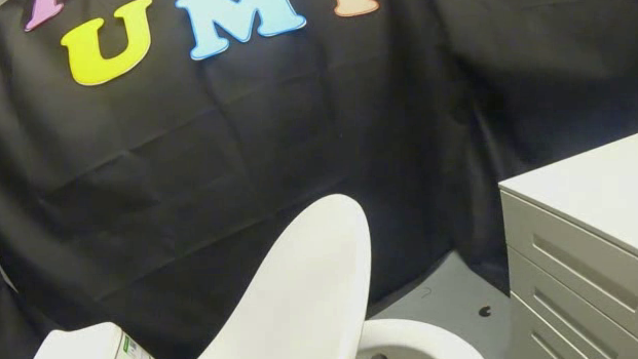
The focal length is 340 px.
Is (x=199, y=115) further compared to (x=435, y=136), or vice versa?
(x=435, y=136)

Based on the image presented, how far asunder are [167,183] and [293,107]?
1.474 ft

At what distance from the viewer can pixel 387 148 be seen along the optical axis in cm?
113.8

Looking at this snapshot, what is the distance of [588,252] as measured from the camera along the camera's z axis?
30.7cm

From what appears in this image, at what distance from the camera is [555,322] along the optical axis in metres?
0.39

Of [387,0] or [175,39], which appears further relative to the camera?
[387,0]

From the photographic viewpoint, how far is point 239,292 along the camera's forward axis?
100.0cm

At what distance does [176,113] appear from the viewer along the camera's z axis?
917mm

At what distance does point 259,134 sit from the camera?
98.8 centimetres

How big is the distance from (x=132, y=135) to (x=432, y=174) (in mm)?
1047

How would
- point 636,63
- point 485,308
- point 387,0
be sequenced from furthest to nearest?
point 387,0 → point 485,308 → point 636,63

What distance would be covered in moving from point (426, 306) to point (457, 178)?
0.57 meters

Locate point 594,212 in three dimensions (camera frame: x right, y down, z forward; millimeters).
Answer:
(330, 33, 308)

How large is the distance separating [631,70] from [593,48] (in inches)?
4.80

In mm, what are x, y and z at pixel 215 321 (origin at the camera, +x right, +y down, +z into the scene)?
(-362, 513, 982)

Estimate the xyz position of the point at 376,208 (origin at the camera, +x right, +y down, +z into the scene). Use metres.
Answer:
(0.195, 0.113, 1.133)

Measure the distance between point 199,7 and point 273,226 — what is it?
0.87 m

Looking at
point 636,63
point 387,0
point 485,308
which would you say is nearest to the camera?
point 636,63

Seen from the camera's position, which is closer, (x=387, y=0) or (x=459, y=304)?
(x=459, y=304)

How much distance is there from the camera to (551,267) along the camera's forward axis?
39.7 cm

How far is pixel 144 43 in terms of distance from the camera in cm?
88.1

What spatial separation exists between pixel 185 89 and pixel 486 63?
0.91 m

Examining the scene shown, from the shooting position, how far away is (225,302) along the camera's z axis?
989 millimetres
